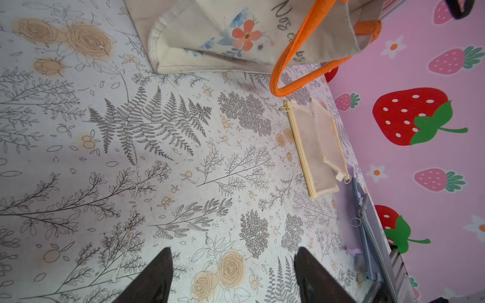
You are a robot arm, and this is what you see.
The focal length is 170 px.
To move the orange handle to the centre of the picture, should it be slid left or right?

Left.

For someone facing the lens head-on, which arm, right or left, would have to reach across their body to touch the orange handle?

Right.

